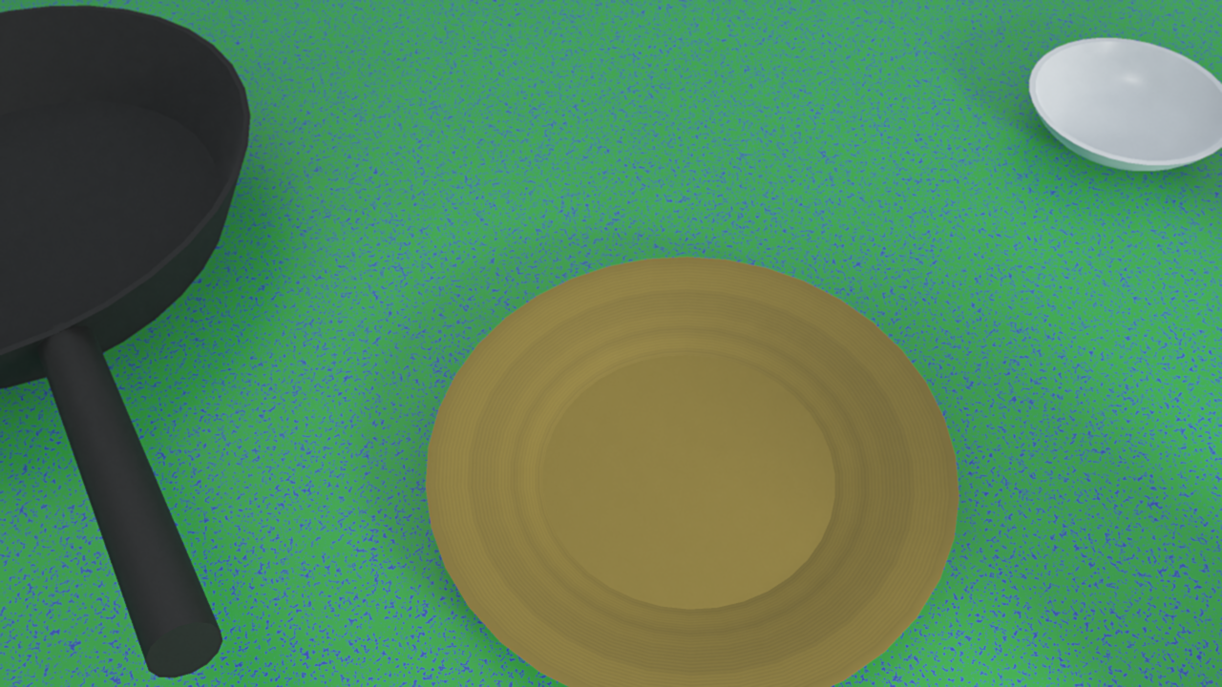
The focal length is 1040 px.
Question: farther from camera: point (116, 188) than the plate at (692, 481)?
Answer: Yes.

Question: what is the distance from camera to point (277, 259) minus the distance to point (1217, 419)
Answer: Around 6.8 centimeters.

Question: Point (116, 188) and the bowl at (1128, 103): distance?
Answer: Around 51.4 centimeters.

Question: Measure the plate at (692, 481) to point (963, 102), straight line.
Answer: Around 27.4 centimeters.

Question: Point (300, 185) vs point (152, 486): how much deeper into the scene is the first?
Answer: Around 17.1 centimeters.

